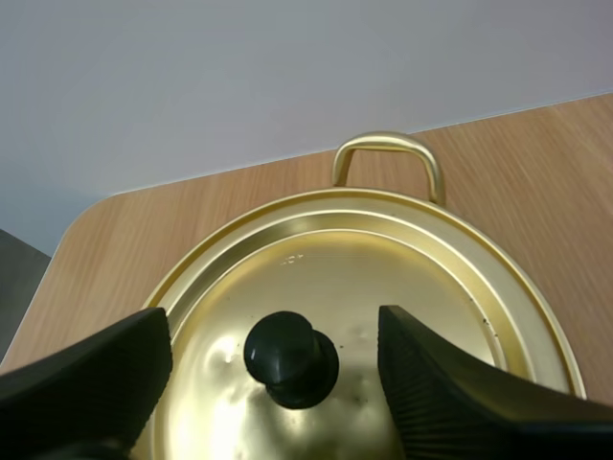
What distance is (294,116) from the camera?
28.4cm

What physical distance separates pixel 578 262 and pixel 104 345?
0.227 meters

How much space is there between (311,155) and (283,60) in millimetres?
84

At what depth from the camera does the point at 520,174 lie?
0.245 metres

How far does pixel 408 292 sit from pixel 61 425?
0.377ft

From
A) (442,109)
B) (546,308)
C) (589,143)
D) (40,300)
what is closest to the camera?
(546,308)

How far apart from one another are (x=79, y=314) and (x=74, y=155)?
132 millimetres

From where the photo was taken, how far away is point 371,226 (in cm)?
16.6

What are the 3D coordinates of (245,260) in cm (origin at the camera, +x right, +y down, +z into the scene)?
(-3.2, 1.5, 17.7)

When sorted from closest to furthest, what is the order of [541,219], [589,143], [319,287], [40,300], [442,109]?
[319,287] → [541,219] → [589,143] → [442,109] → [40,300]

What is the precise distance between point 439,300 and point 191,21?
0.212 meters

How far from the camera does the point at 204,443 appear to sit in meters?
0.130

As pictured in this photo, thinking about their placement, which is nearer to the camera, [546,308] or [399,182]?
[546,308]

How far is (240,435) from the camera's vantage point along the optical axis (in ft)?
0.413

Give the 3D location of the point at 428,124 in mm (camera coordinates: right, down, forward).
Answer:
(91, -83, 292)

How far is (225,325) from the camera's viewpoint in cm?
15.5

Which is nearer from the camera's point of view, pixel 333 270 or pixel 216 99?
pixel 333 270

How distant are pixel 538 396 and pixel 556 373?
0.067 meters

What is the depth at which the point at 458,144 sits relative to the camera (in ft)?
0.901

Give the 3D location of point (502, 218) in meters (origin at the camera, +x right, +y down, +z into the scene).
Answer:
(0.117, -0.007, 0.230)

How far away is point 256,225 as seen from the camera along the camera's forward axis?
0.180 m

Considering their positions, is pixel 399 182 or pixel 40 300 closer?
pixel 399 182

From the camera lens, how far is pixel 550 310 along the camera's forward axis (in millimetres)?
121
